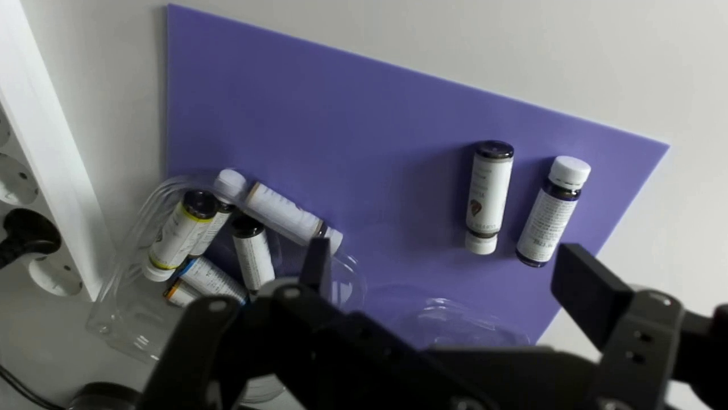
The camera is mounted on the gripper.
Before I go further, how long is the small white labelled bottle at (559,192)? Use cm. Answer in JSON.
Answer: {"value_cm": 8.0}
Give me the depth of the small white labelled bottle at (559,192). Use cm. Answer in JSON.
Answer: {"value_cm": 26.7}
